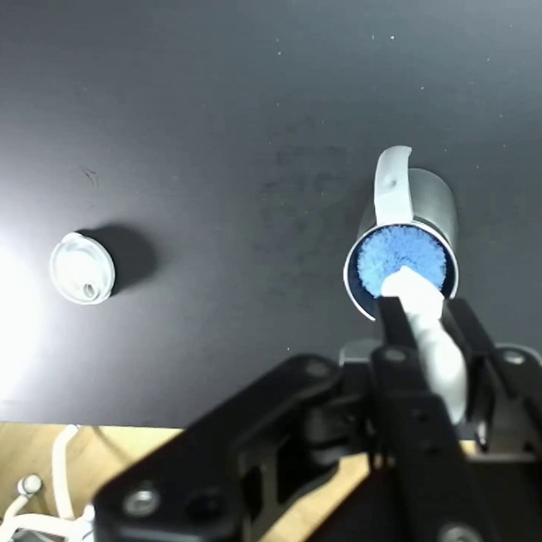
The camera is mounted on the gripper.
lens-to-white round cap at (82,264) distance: 70cm
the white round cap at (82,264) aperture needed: 9cm
